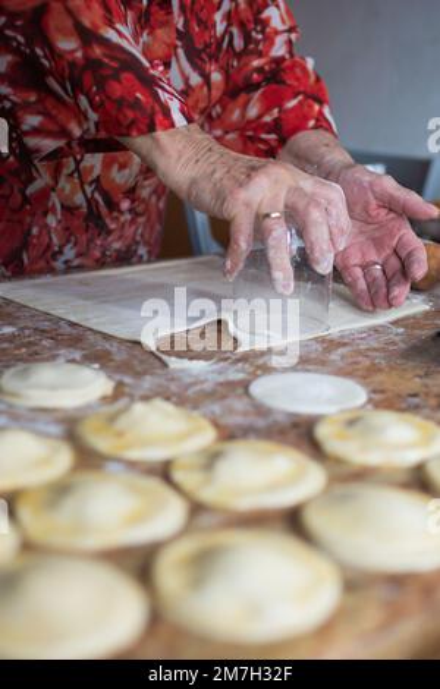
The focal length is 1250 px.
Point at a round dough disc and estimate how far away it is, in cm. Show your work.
Location: (245, 585)
Endpoints: (153, 579), (341, 592)
Span in pixels = √((341 − 153)² + (592 − 579)²) = 188 px
Physical span ≈ 8.6 cm
Depth = focal length × physical span ÷ span in pixels = 1250 × 8.6 ÷ 188 = 57.2 cm
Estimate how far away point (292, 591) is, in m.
0.568
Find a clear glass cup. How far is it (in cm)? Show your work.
Location: (283, 305)
Endpoints: (260, 242), (299, 339)
Span in pixels = √((299 − 260)² + (339 − 242)²) = 105 px
Physical span ≈ 7.8 cm
Depth = focal length × physical span ÷ span in pixels = 1250 × 7.8 ÷ 105 = 92.9 cm
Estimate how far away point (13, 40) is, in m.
0.897
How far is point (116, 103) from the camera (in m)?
0.856
